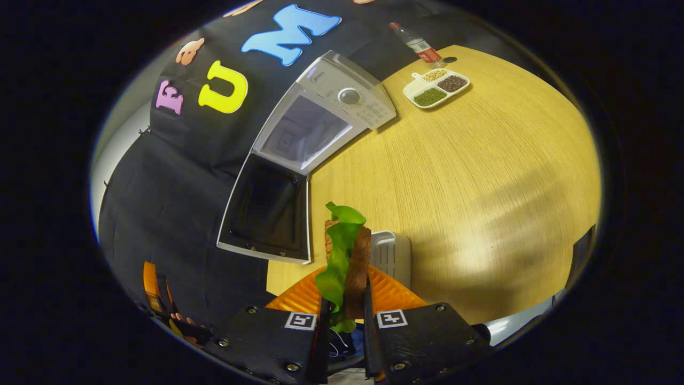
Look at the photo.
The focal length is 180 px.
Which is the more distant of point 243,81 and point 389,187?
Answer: point 243,81
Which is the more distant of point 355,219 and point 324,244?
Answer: point 324,244
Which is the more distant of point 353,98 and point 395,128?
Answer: point 395,128
